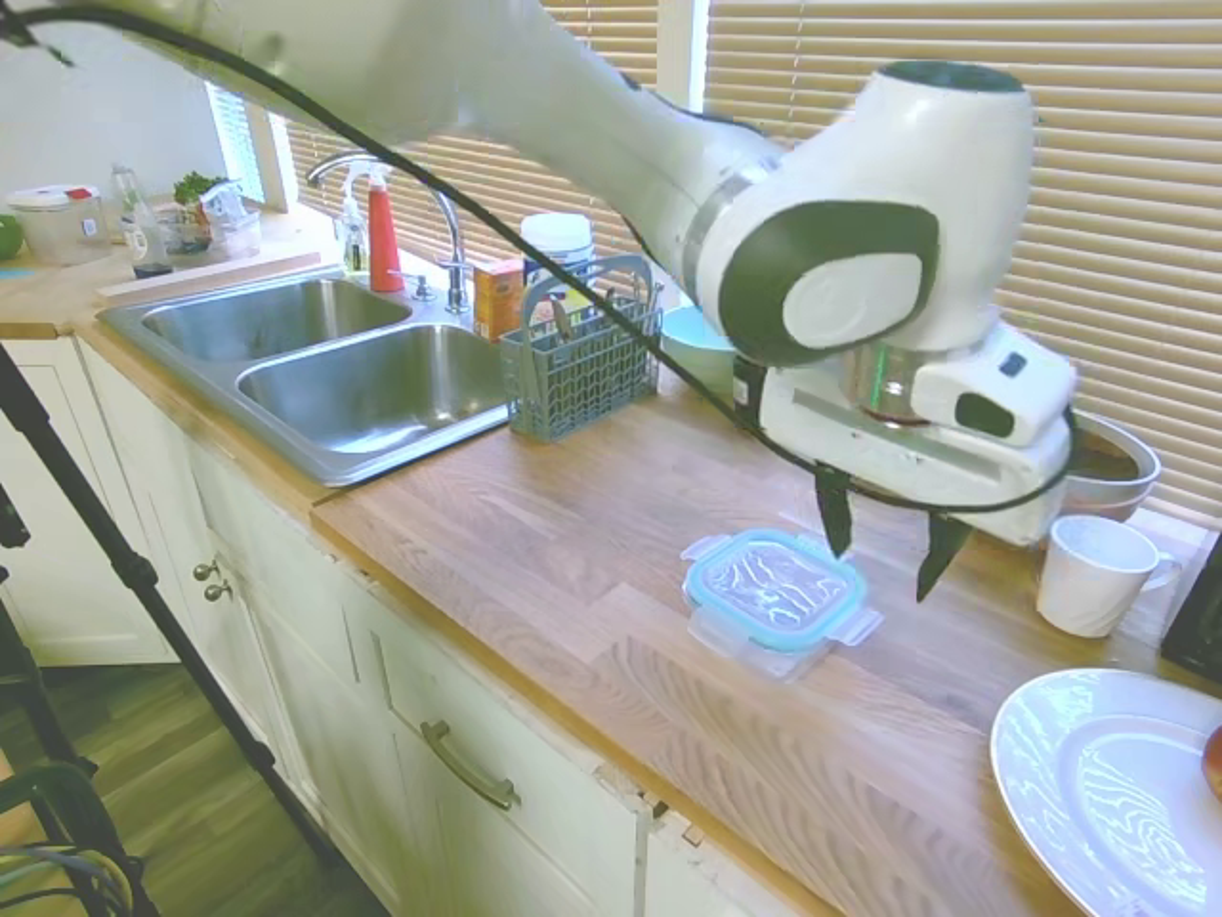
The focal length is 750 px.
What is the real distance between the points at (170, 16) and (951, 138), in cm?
30.8
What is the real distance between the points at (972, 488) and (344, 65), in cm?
39.4
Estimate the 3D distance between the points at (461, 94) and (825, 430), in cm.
32.8
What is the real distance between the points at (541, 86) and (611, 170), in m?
0.063
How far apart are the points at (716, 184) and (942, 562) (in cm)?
29.7
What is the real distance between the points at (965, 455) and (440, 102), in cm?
34.6
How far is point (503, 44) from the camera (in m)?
0.287
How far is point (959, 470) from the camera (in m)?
0.451
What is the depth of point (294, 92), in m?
0.257
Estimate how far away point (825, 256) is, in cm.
33.3
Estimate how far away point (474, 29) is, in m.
0.263
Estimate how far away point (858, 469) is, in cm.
50.8
